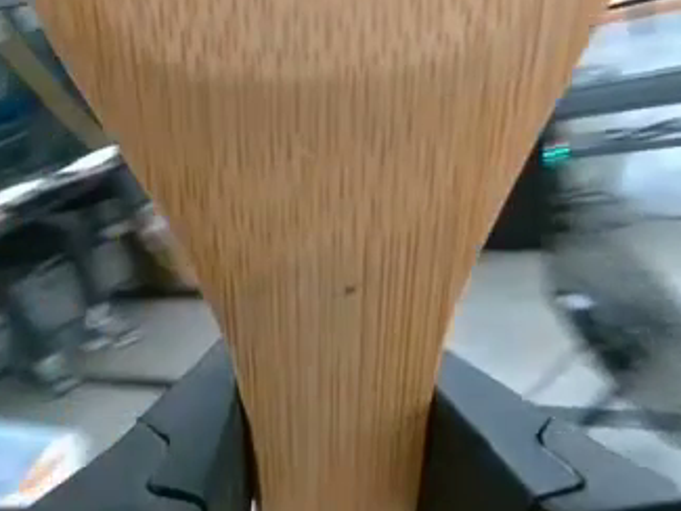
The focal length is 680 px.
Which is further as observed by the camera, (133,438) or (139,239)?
(139,239)

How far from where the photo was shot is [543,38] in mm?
65

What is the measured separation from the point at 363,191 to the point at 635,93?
301.7 centimetres

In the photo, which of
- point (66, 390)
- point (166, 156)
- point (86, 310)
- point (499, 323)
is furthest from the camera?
point (86, 310)

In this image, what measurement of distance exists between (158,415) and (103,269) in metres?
4.035

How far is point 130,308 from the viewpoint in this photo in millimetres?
3562

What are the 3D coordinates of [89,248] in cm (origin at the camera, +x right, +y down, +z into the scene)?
(-141.9, -4.1, 370.6)

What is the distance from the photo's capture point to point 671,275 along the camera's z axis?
2536 millimetres

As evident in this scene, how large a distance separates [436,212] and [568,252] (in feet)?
5.284

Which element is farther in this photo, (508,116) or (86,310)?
(86,310)

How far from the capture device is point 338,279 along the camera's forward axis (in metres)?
0.072

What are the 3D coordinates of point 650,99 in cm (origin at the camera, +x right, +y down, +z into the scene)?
(120.3, -61.3, 278.6)

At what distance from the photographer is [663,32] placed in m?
3.115

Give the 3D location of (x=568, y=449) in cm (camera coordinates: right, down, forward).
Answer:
(2.3, 1.9, 7.1)

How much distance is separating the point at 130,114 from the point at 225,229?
0.048 feet

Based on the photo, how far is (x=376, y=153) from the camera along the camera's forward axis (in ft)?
0.216

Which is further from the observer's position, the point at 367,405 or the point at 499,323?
the point at 499,323

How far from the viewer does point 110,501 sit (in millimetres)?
56

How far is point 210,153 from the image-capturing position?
65 millimetres

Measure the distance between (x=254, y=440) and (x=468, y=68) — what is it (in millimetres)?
49

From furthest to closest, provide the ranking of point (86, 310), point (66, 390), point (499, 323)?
point (86, 310) > point (66, 390) > point (499, 323)

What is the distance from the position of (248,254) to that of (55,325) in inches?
145.34

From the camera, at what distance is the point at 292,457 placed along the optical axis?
0.270 ft
